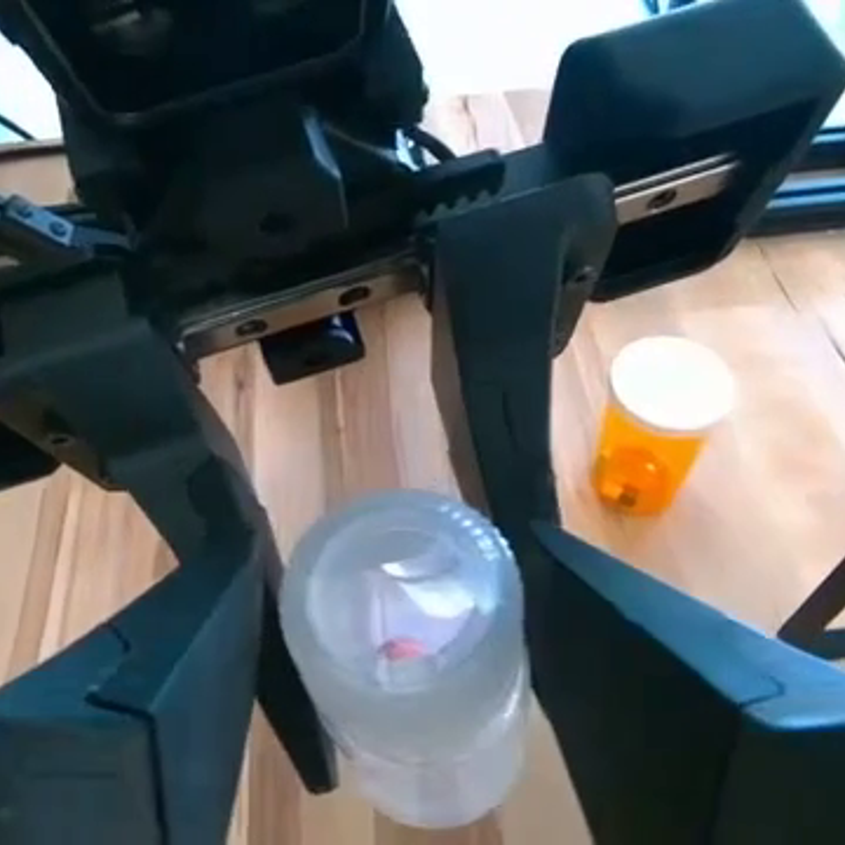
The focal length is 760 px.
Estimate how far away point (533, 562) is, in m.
0.098
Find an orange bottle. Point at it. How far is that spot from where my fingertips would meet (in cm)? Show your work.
Where the fingertips would meet: pixel (403, 554), depth ≈ 10.9 cm
Orange bottle: pixel (672, 390), depth ≈ 28.7 cm
Forward = object depth - fingertip depth = 28.7 - 10.9 = 17.8 cm
Right of the fingertips ≈ 11.9 cm
Down from the fingertips ≈ -3.1 cm
Total distance = √(forward² + right² + down²) = √(17.8² + 11.9² + (-3.1)²) = 21.6 cm
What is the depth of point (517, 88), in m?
0.549
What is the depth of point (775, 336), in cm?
38.3
